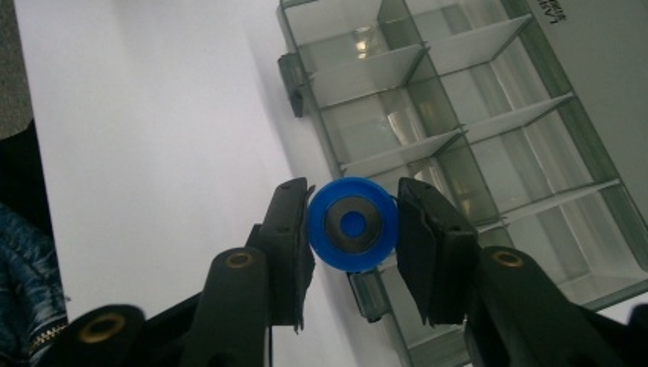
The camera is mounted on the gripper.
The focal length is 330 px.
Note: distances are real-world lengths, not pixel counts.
Query: Tell me the distance between the spot at pixel (x=332, y=251) and the spot at pixel (x=81, y=236). Round it. Don't use digits.
Result: Six inches.
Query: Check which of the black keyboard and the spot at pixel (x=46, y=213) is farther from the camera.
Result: No black keyboard in view.
Query: Tell me the distance from the viewpoint to the spot at pixel (x=477, y=54). Round it. Don't use digits.
Result: Eight inches.
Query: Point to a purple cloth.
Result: No purple cloth visible.
Query: Distance of the round blue plastic disc from camera < 8 inches?
Result: Yes.
